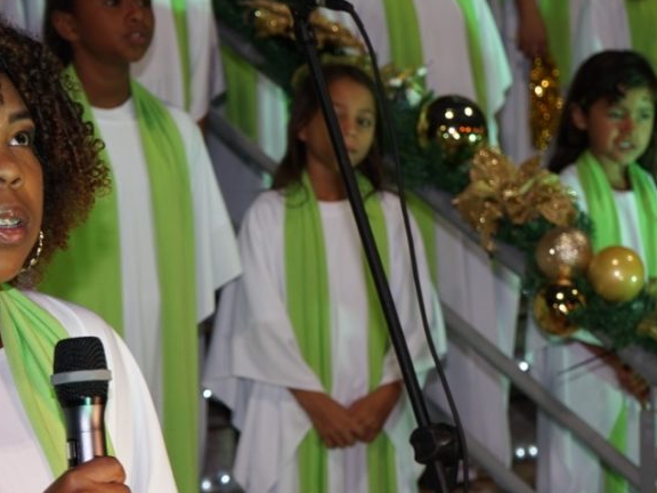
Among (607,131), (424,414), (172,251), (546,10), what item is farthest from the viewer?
(546,10)

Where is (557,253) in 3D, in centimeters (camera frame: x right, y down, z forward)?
(66, 2, 522)

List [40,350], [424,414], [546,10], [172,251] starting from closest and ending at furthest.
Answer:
1. [40,350]
2. [424,414]
3. [172,251]
4. [546,10]

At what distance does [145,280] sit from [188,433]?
1.39 ft

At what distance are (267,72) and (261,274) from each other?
3.41ft

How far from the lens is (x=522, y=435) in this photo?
6327 millimetres

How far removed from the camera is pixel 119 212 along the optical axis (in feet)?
15.8

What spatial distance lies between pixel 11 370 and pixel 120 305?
235 cm

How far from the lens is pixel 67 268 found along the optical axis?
469 cm

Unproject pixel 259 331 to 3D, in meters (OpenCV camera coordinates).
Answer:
(-0.19, 0.24, 5.03)

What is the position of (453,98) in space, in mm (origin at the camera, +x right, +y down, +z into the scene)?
(384, -454, 5538)

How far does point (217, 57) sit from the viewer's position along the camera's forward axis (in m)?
5.98

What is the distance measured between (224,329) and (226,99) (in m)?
1.50

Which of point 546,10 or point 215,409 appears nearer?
point 215,409

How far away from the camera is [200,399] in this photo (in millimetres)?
5140

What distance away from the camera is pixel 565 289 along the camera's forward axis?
5215 mm

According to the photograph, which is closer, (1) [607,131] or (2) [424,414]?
(2) [424,414]

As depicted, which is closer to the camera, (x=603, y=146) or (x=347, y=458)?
(x=347, y=458)

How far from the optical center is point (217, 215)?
5.00 metres

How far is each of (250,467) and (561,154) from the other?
1773 millimetres

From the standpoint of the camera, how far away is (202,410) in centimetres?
530

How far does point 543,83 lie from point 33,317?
473 centimetres

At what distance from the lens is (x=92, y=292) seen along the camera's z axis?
15.6 ft
